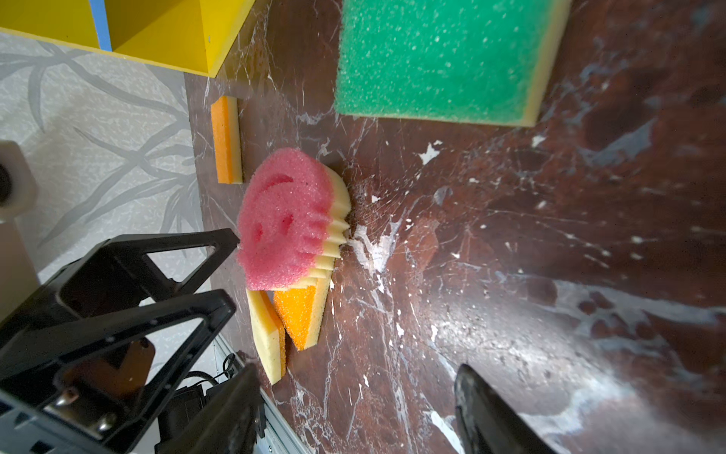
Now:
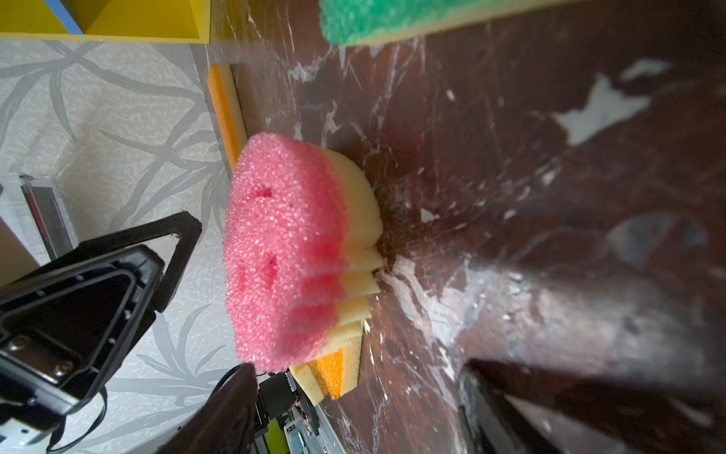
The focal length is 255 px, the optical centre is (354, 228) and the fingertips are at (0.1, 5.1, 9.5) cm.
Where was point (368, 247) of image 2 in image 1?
[342, 217]
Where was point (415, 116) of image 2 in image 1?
[371, 150]
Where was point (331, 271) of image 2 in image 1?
[324, 219]
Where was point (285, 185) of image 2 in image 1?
[303, 174]
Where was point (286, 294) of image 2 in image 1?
[300, 229]
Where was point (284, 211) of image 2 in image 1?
[301, 187]
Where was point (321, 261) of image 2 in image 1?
[320, 213]
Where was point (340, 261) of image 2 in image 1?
[329, 217]
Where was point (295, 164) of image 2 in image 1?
[310, 164]
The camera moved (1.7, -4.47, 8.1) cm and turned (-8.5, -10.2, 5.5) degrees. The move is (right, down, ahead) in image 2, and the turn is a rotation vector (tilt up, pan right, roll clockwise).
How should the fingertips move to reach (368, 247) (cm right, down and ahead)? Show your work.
In image 1: (342, 217)
Lens distortion: small
Without the rotation = (342, 217) rotated by (8.5, 10.2, -5.5) degrees = (385, 177)
Shift in y = 177 - 247 = -70 px
Pixels from centre = 177 - 228 = -51 px
Depth = (focal length * move down - pixels from centre * move ahead) / shift = (255 * (-4.47) - (-51) * 8.1) / (-70) = (-1139.85 - (-413.1)) / (-70) = -726.75 / (-70) = 10.4 cm
Right of the camera = (x - centre x) * depth / focal length = (368 - 354) * 10.4 / 255 = 0.6 cm
Down from the camera = (y - centre y) * depth / focal length = (247 - 228) * 10.4 / 255 = 0.8 cm
From the fingertips = (right, down, depth) - fingertips = (0.6, 0.8, 10.4) - (0.1, 5.1, 9.5) = (0.5, -4.3, 0.9) cm
Would the fingertips close on that exact spot? no
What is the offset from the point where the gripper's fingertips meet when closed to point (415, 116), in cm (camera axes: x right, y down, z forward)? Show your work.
In image 1: (371, 150)
Lens distortion: small, but non-square pixels can throw off triangulation
Estimated depth ≈ 8.4 cm
Right of the camera ≈ 2.0 cm
Down from the camera ≈ -3.4 cm
From the fingertips = (right, down, depth) - fingertips = (2.0, -3.4, 8.4) - (0.1, 5.1, 9.5) = (1.9, -8.5, -1.1) cm
Would the fingertips close on that exact spot? no
